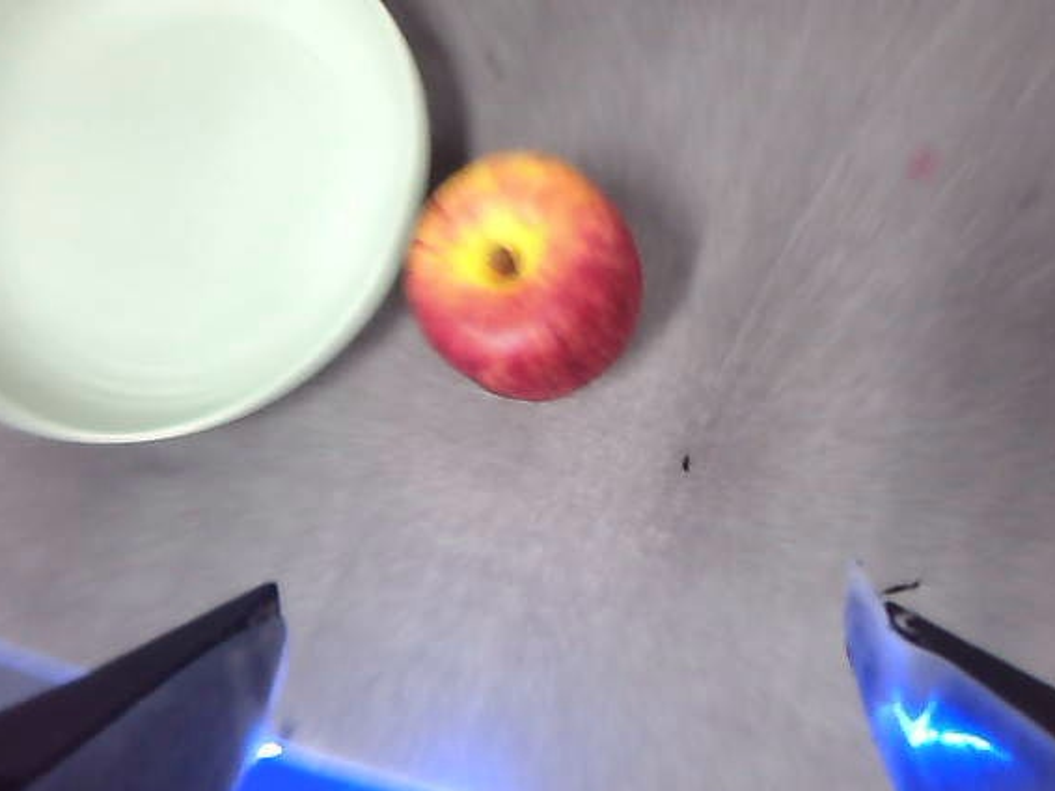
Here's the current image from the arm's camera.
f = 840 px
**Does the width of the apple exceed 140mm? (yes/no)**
No

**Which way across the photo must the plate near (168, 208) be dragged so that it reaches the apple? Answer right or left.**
Right

